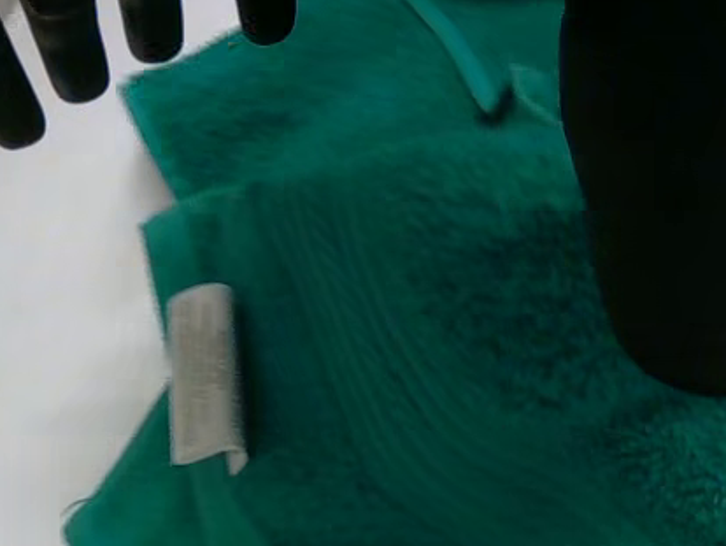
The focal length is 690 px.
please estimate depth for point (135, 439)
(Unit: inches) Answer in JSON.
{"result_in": 9.6}

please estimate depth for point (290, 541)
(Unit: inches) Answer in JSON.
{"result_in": 7.7}

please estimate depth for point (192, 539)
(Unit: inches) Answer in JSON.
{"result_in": 8.1}

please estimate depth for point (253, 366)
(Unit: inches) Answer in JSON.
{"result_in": 9.3}

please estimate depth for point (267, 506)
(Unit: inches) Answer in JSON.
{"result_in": 7.9}

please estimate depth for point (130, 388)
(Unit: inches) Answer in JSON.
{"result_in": 10.5}

